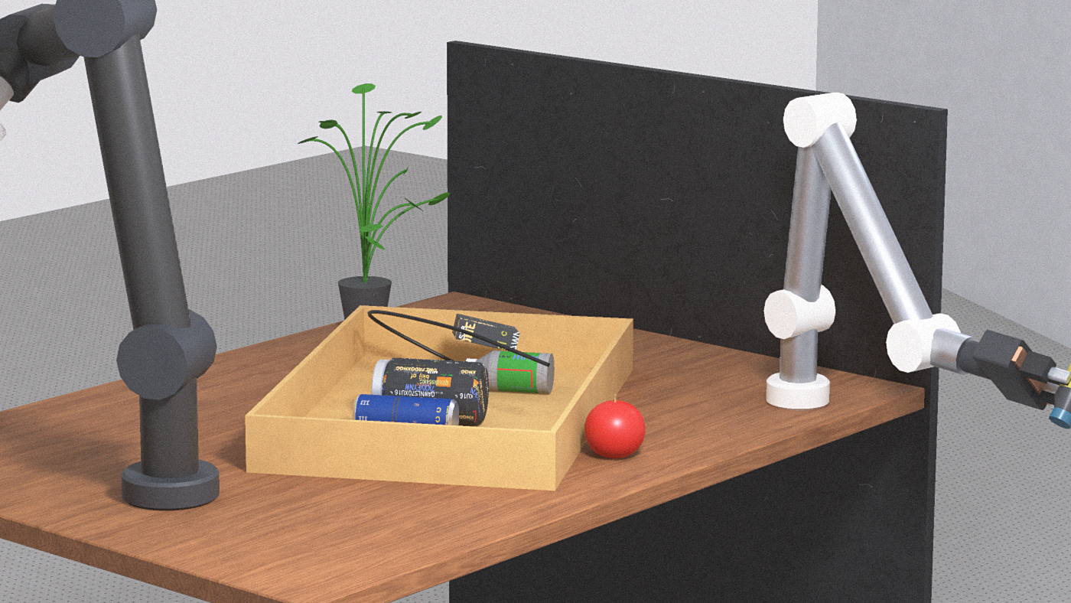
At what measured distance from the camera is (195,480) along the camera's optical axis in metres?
3.928

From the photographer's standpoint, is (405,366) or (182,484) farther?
(405,366)

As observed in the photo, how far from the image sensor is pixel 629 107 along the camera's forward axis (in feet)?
15.564

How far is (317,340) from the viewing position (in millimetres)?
4743

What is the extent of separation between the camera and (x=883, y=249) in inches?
164.70

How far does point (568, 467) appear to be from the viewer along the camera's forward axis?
409.3cm

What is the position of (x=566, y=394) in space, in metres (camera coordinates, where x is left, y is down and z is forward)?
(-0.043, 0.129, 4.440)

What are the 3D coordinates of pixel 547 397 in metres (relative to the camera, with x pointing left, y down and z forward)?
(-0.016, 0.132, 4.424)

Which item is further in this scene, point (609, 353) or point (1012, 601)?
point (1012, 601)

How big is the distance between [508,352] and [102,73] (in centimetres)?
84.6

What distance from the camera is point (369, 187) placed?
15.540 ft

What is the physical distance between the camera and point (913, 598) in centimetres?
456.7

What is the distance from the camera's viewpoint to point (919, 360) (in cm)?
411.4

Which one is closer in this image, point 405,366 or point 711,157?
point 405,366

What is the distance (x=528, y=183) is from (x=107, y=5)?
122.2 cm

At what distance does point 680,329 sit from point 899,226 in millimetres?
437

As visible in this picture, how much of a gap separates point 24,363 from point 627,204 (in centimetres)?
342.0
